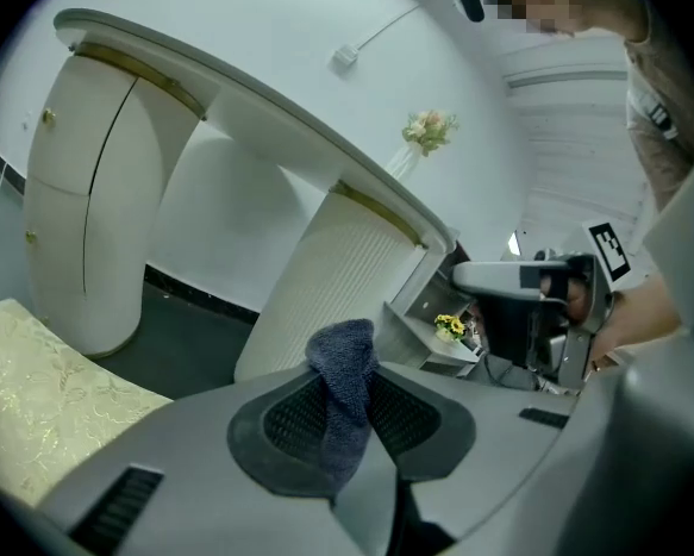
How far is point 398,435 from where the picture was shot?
73 mm

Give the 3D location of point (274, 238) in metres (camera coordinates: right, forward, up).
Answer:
(-0.310, 0.725, 0.168)

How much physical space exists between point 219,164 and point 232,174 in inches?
2.56

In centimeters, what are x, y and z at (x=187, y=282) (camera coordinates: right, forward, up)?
(-71.8, 65.1, -2.2)

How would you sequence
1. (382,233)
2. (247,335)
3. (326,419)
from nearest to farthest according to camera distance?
1. (326,419)
2. (382,233)
3. (247,335)

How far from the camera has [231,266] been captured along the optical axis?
0.70 metres

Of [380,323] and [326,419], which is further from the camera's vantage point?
[380,323]

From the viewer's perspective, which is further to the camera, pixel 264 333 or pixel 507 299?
pixel 264 333

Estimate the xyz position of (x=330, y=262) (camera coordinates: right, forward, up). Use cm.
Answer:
(-3.5, 37.5, 3.3)

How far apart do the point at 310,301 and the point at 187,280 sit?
0.68m

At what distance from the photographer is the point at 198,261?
638 millimetres

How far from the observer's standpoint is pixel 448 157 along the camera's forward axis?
84.3 centimetres

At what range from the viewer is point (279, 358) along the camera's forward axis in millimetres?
437

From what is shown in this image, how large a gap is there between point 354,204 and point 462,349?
1370mm

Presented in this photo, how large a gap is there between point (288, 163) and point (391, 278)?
1.513 ft

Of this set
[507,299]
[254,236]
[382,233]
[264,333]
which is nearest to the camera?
[507,299]

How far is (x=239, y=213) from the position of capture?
0.63m

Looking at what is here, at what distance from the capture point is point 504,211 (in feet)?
4.00

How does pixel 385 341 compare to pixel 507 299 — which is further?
pixel 385 341

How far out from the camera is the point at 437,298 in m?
1.25

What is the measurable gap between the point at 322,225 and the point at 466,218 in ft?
3.79

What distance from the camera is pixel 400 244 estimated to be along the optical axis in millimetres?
381

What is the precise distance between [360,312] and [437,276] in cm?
80.0
